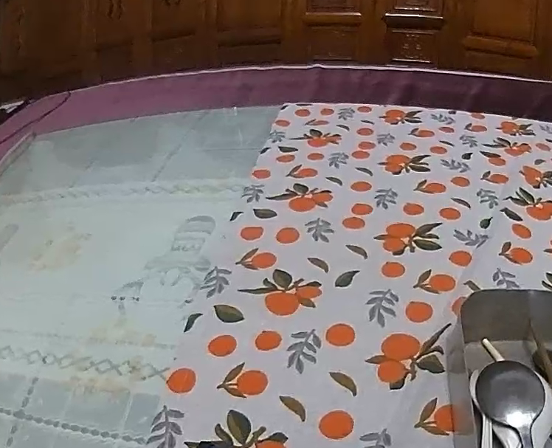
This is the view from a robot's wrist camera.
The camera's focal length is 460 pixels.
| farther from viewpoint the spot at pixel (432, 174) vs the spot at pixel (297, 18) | the spot at pixel (297, 18) |
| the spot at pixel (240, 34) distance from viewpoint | 1.287 metres |
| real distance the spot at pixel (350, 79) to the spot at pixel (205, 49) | 0.499 metres |
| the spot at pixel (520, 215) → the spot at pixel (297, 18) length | 1.025 metres |
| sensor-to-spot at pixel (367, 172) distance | 0.506 metres |
